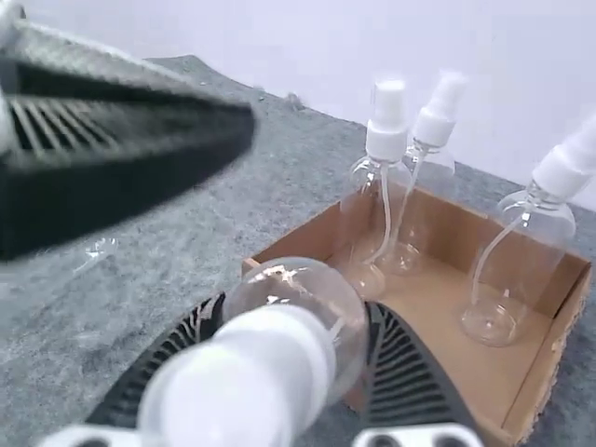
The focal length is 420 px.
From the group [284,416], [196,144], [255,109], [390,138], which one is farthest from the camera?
[255,109]

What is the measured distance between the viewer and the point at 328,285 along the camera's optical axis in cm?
11.8

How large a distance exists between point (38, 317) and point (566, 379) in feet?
1.082

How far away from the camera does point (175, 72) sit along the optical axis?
0.652 m

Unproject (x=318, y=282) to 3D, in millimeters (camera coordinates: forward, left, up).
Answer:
(117, -3, -16)

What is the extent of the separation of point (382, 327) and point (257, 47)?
1.900 feet

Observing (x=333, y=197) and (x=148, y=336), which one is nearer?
(x=148, y=336)

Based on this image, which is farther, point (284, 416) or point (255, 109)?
point (255, 109)

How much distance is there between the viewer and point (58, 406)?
222mm

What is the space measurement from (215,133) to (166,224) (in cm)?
26.5

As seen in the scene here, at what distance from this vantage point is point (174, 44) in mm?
723

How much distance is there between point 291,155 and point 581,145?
31.1 centimetres

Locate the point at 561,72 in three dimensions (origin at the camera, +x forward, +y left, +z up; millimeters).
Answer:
(393, -237, 142)

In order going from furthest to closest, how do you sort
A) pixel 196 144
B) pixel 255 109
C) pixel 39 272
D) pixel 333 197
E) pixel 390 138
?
1. pixel 255 109
2. pixel 333 197
3. pixel 39 272
4. pixel 390 138
5. pixel 196 144

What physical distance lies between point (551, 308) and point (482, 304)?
5.0 centimetres

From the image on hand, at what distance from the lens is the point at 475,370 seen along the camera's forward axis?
0.839 ft

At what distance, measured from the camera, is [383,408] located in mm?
87

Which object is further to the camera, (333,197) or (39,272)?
(333,197)

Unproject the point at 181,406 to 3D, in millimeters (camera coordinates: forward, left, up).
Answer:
(65, 20, -28)

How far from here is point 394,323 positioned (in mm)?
116

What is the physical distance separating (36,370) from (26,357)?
0.49 inches

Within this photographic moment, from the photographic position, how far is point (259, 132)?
0.507 m

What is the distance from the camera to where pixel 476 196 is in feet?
1.394
